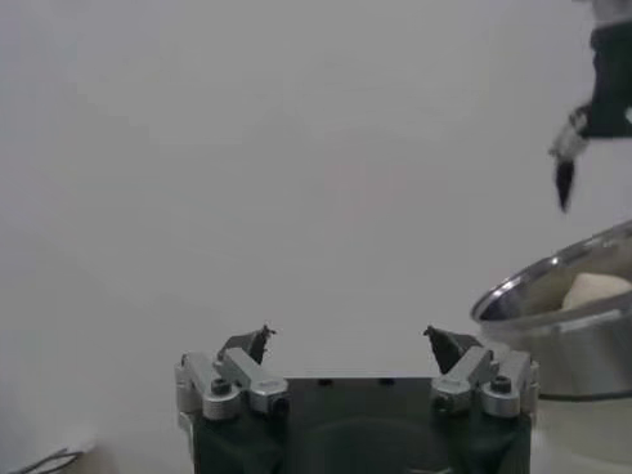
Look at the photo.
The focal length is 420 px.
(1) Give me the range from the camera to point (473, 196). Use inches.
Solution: 29.0in
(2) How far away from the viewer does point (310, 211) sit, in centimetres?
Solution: 73.8cm
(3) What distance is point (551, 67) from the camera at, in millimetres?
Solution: 759mm
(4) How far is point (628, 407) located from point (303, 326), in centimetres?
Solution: 49.8cm
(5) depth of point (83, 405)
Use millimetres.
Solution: 729mm
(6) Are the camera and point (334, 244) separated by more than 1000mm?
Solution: no
